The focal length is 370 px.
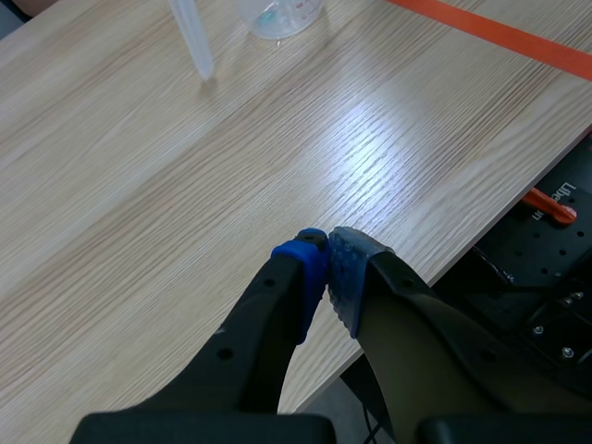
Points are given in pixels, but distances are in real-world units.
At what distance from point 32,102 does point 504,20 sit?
45.1 cm

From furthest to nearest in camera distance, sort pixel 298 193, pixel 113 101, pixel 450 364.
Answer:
pixel 113 101
pixel 298 193
pixel 450 364

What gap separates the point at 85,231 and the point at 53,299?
0.174 feet

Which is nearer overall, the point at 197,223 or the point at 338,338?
the point at 338,338

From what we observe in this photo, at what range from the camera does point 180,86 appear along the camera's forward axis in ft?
1.07

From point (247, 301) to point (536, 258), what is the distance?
0.41m

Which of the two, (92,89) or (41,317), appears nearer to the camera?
(41,317)

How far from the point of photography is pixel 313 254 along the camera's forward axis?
101mm

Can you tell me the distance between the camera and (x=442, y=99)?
9.63 inches

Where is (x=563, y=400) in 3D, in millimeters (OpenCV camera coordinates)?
(40, 26, 54)

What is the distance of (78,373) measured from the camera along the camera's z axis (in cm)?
22.0

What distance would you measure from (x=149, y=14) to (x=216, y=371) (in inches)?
18.23

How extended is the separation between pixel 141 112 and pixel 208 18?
12.9cm

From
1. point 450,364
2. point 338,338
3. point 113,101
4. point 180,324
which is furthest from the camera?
point 113,101

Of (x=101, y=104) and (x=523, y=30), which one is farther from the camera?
(x=101, y=104)

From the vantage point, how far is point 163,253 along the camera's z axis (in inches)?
9.68

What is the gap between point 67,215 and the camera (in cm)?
28.8

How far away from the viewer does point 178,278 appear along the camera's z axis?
0.765ft

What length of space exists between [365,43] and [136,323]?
0.873ft

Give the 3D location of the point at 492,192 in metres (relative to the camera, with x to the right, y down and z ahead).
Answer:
(0.111, -0.021, 0.207)

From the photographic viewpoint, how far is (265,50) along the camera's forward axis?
0.32 meters

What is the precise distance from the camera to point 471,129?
229 mm

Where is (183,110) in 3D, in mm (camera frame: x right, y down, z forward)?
(-99, -102, 310)
